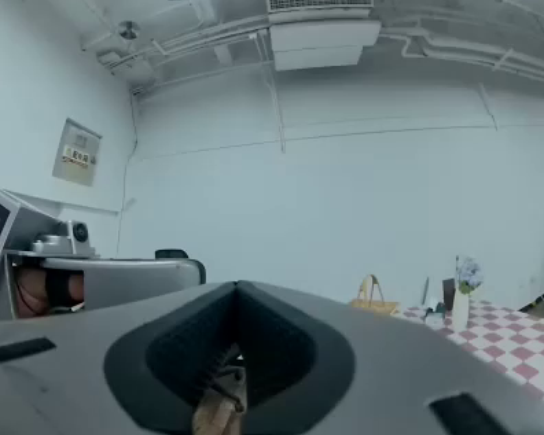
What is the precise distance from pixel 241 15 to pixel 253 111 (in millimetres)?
952

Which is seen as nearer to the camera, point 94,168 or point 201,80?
point 94,168

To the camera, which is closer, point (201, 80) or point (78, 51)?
point (78, 51)

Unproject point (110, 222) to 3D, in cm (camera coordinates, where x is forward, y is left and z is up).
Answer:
(175.5, 164.0, -12.4)

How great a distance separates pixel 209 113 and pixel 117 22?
4.098 ft

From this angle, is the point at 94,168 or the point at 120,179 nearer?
the point at 94,168

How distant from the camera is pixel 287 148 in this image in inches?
70.31

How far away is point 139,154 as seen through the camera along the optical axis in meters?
1.960

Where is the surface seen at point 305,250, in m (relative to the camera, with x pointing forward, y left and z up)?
(1.751, -0.280, -0.276)

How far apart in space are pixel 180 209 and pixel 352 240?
1575 millimetres

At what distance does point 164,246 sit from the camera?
6.189 feet

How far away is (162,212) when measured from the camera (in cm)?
190.0

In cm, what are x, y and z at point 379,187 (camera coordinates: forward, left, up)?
(169.9, -93.1, 23.1)

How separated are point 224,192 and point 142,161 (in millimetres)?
1083

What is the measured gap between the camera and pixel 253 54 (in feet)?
5.790

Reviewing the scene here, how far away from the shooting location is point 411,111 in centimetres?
166.7

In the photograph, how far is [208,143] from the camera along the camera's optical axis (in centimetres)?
187.1

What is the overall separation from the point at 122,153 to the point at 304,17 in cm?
223.8

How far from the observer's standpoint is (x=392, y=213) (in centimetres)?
168.3

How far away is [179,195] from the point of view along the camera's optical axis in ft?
6.188

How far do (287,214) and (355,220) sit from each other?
564 mm
